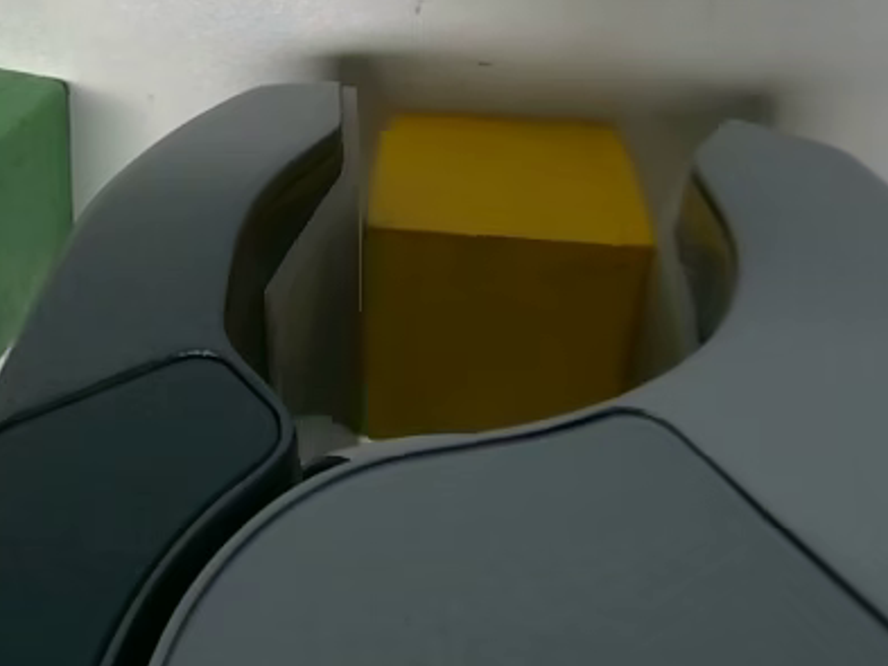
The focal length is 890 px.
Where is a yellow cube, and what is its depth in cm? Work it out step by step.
Location: (509, 235)
Edge pixels: (364, 276), (647, 276)
Span in pixels = 647 - 364 = 283 px
True span ≈ 3.7 cm
Distance from the camera = focal length × true span / span in pixels = 890 × 3.7 / 283 = 11.6 cm
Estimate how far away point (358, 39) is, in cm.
14.6
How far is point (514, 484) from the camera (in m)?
0.061
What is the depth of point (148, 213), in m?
0.094
